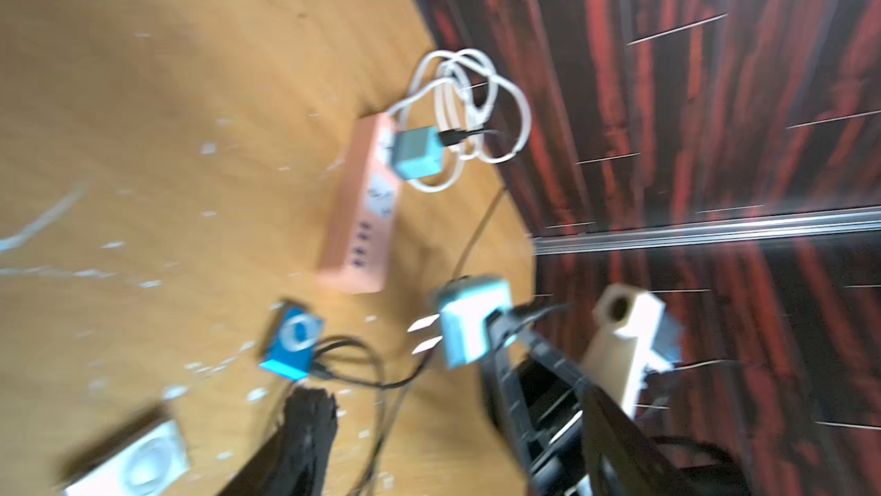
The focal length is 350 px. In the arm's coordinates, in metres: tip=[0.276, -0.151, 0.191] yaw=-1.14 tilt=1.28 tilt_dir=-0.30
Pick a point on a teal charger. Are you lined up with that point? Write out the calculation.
Teal charger: pixel (471, 322)
Where the gripper would land, going straight down: (103, 375)
Error right in the picture ≈ 0.092 m
Error up in the picture ≈ 0.023 m
Picture right, in the arm's axes = (cos(yaw), sin(yaw)) = (cos(-1.14), sin(-1.14)) = (0.418, -0.909)
Picture up, in the arm's axes = (-sin(yaw), cos(yaw)) = (0.909, 0.418)
Move = error right × picture right + error up × picture up = 0.092 × (0.418, -0.909) + 0.023 × (0.909, 0.418) = (0.059, -0.074) m
Goal = tip + move = (0.276, -0.151) + (0.059, -0.074) = (0.335, -0.225) m
Distance to move = √(0.059² + (-0.074)²) = 0.095 m
Lined up (within 0.02 m)? 0.095 ≥ 0.02, so no
